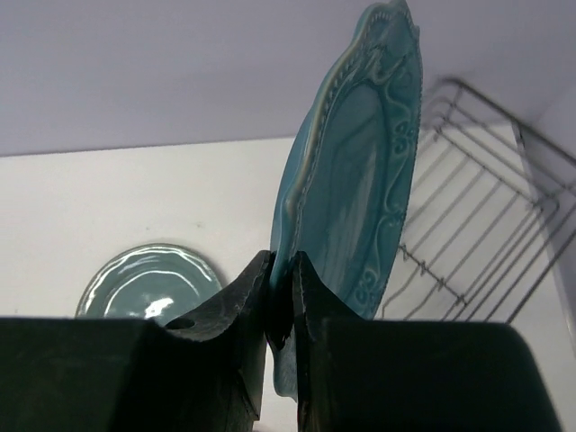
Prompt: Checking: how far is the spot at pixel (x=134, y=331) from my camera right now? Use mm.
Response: about 34 mm

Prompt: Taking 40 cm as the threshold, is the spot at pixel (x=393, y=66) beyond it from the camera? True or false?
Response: false

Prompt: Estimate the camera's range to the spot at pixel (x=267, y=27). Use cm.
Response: about 38.4 cm

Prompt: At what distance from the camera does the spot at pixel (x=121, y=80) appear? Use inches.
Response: about 17.7 in

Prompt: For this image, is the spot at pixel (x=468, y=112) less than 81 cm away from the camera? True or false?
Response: true

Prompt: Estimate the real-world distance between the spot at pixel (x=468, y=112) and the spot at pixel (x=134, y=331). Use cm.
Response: about 62.0 cm

